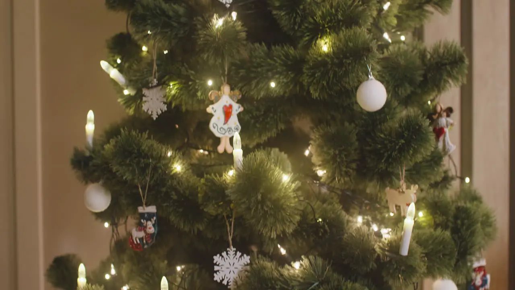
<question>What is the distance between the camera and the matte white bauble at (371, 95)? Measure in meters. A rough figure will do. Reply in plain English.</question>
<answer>It's roughly 1.01m from the lens.</answer>
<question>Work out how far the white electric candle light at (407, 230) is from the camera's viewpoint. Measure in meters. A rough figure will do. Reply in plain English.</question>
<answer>The depth is 0.99m.</answer>
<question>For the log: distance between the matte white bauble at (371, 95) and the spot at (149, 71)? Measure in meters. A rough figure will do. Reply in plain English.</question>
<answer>roughly 0.46m</answer>
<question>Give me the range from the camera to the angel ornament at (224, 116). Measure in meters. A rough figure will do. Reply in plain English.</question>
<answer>Its depth is about 1.09m.</answer>
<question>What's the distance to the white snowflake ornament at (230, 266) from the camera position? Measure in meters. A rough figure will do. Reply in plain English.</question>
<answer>It's 1.04m away.</answer>
